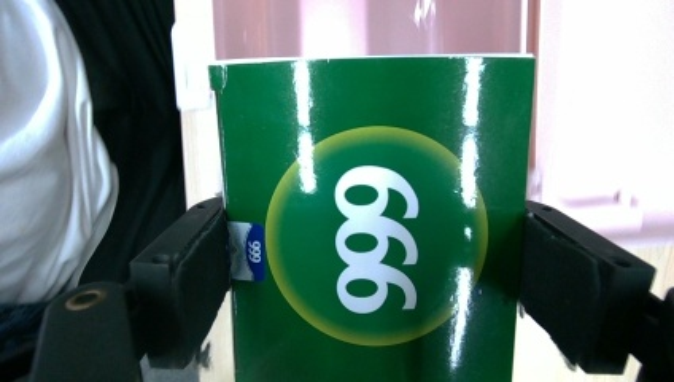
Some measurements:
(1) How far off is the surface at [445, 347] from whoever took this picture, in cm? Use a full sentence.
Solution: The depth of the surface at [445, 347] is 8.0cm.
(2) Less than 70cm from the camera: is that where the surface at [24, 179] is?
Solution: yes
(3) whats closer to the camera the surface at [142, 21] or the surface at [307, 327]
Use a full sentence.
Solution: Between the surface at [307, 327] and the surface at [142, 21], the nearer to the camera turns out to be the surface at [307, 327].
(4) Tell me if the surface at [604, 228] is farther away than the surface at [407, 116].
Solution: yes
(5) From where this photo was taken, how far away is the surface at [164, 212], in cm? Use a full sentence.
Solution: The distance between the lens and the surface at [164, 212] is 37.4cm.
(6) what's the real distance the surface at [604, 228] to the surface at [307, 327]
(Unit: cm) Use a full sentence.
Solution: A straight line from the surface at [604, 228] to the surface at [307, 327] would be 34.0cm long.
